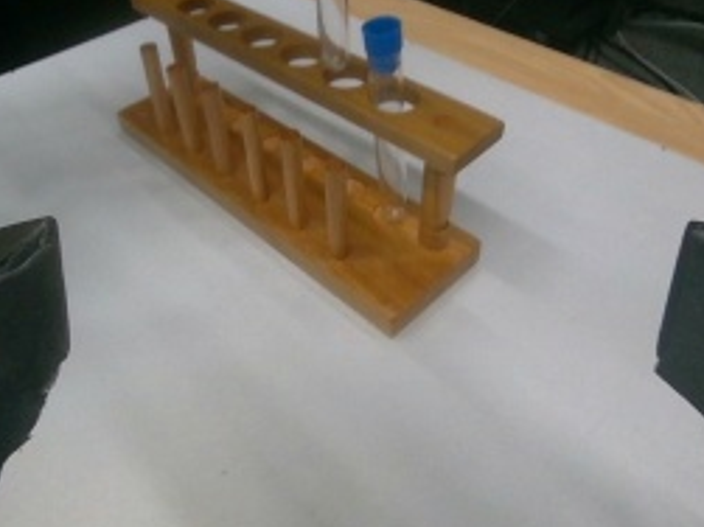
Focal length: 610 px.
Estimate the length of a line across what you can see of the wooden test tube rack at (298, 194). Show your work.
Physical size ≈ 21.0 cm
Edges: (149, 96), (478, 241)
Apparent size = √((478 - 149)² + (241 - 96)²) = 360 px
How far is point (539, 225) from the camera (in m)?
0.33
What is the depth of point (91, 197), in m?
0.37
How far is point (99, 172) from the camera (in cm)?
38.3
